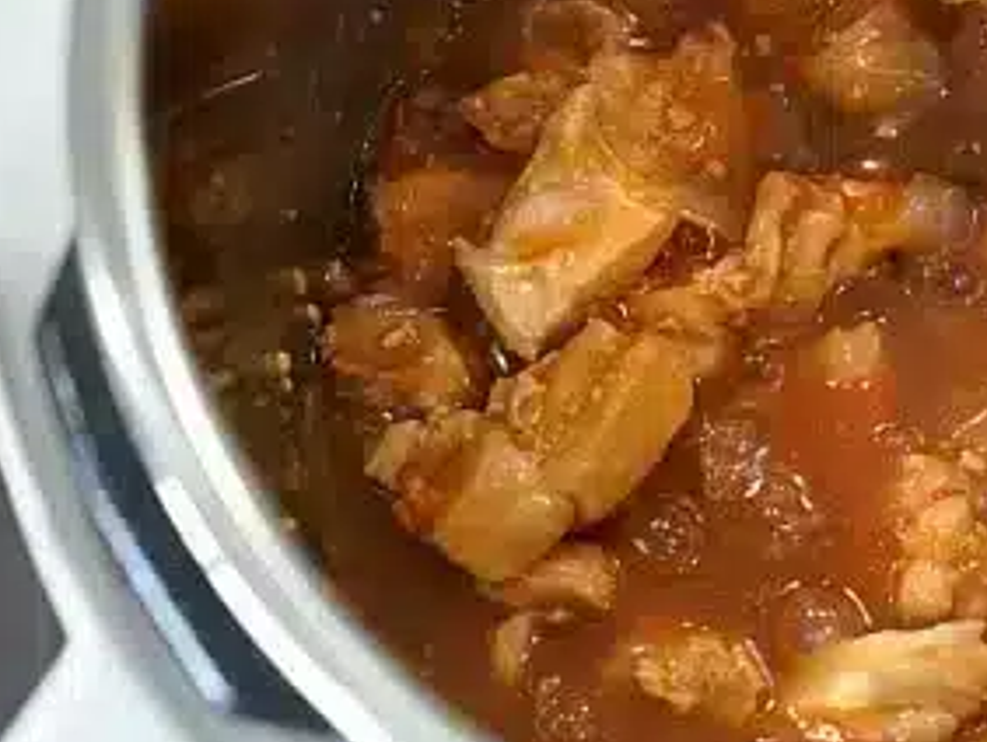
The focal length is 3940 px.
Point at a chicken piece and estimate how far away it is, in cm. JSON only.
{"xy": [810, 250], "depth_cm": 58.8}
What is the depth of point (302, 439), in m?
0.582
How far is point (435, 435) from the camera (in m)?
0.574
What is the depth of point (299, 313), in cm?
59.5
